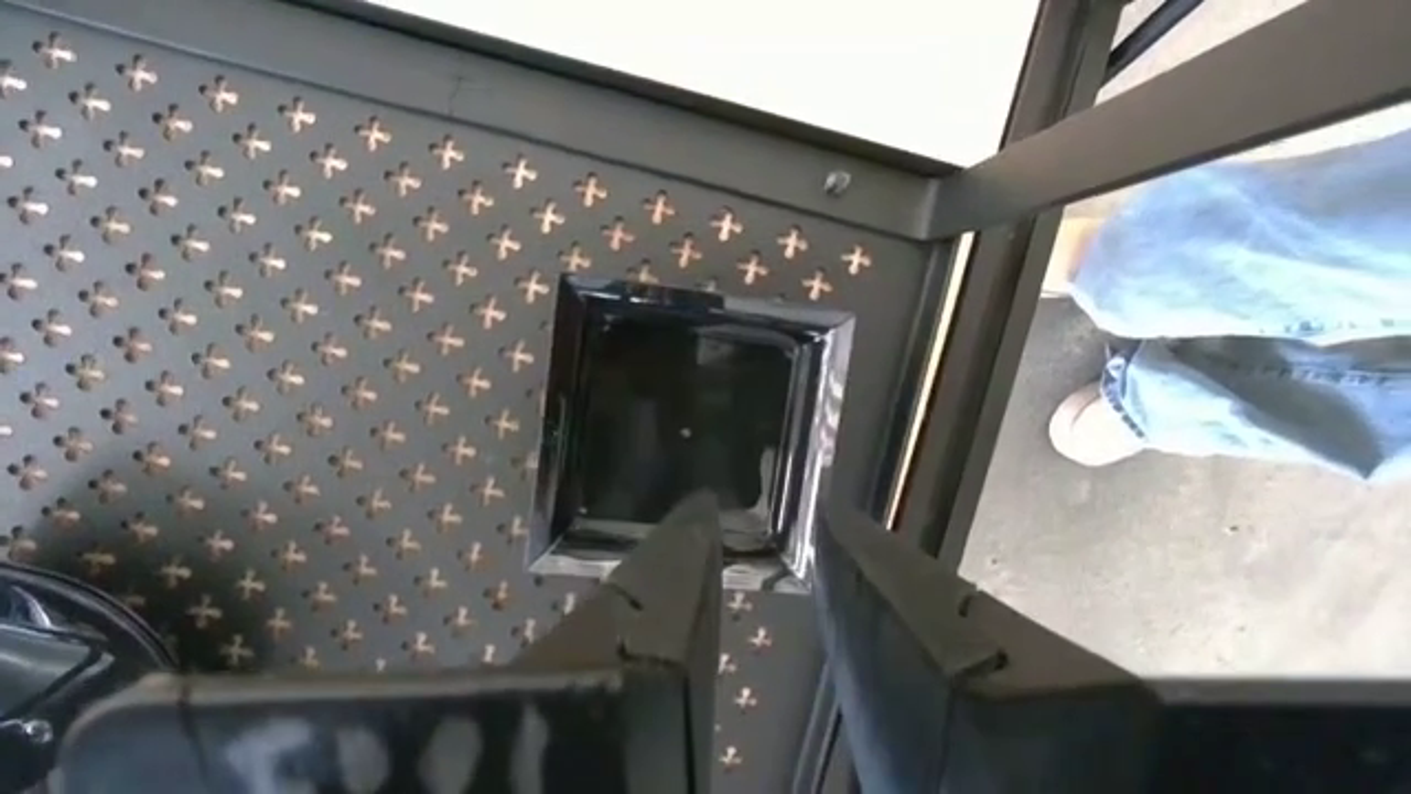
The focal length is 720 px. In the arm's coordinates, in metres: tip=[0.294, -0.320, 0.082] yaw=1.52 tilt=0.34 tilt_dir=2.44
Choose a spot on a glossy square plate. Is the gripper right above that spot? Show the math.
Glossy square plate: at (686, 451)
Where the gripper would land: (700, 463)
Gap right in the image ≈ -0.003 m
Gap up in the image ≈ 0.003 m
Image right, in the arm's axes = (cos(yaw), sin(yaw)) = (cos(1.52), sin(1.52)) = (0.051, 0.999)
Image up, in the arm's axes = (-sin(yaw), cos(yaw)) = (-0.999, 0.051)
Move = gap right × image right + gap up × image up = -0.003 × (0.051, 0.999) + 0.003 × (-0.999, 0.051) = (-0.003, -0.003) m
New position = tip + move = (0.294, -0.320) + (-0.003, -0.003) = (0.291, -0.323) m
Length of the move = √((-0.003)² + (-0.003)²) = 0.004 m
Lined up (within 0.02 m)? 0.004 < 0.02, so yes
